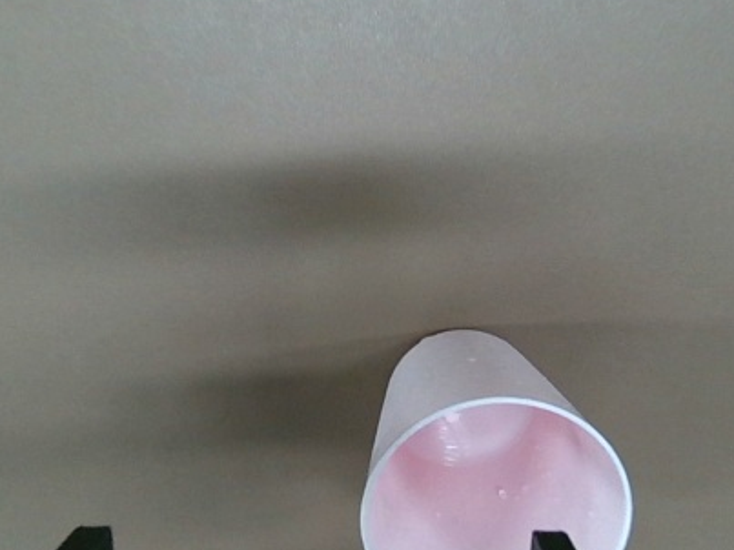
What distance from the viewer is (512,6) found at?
0.769 ft

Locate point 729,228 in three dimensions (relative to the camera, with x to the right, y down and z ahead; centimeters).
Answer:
(13.4, -1.7, 25.8)

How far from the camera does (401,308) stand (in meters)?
0.265

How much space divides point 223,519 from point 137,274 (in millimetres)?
109

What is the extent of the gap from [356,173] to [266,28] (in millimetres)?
57

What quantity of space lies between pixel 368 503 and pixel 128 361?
0.116m

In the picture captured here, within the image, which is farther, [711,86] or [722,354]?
[722,354]

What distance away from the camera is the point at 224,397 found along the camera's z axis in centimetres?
27.5

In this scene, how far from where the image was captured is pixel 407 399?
0.218 metres

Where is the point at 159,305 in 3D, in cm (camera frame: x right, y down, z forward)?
(-7.7, 1.1, 26.3)

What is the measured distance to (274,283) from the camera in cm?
26.1

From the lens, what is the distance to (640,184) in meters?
0.253

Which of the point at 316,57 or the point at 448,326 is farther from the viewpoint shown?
the point at 448,326

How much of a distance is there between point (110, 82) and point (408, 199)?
11.0 centimetres

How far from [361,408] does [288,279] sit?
60 millimetres

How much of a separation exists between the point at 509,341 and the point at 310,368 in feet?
0.252

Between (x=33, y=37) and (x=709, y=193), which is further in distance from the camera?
(x=709, y=193)

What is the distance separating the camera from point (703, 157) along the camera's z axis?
0.822 feet

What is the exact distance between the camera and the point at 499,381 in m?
0.207

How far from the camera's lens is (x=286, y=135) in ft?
0.806

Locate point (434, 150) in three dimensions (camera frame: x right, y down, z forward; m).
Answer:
(0.024, -0.044, 0.248)
